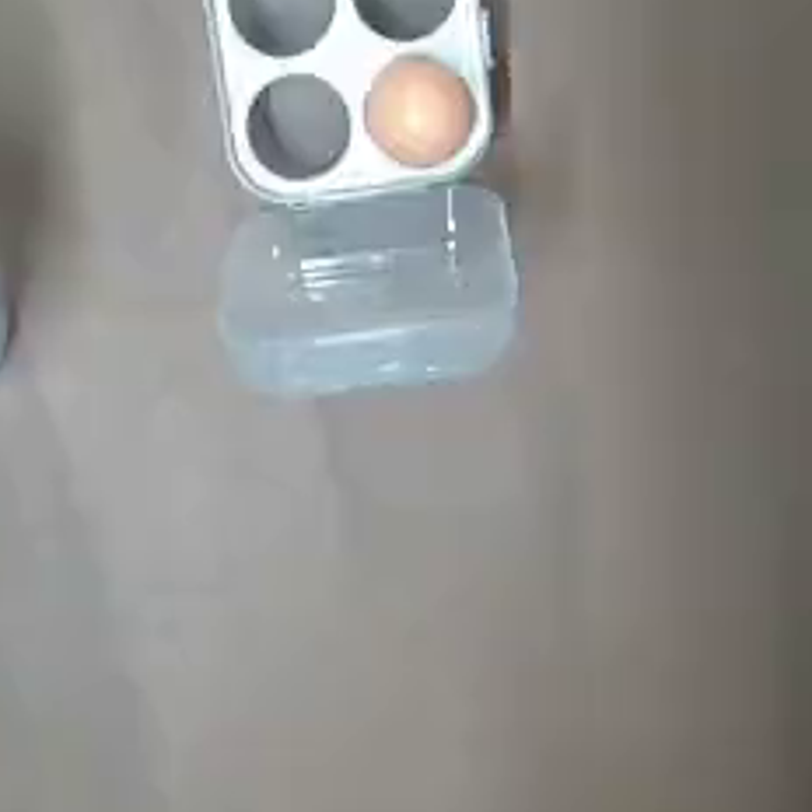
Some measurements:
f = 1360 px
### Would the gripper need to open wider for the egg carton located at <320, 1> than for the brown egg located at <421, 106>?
yes

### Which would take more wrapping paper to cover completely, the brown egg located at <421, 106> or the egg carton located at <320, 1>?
the egg carton

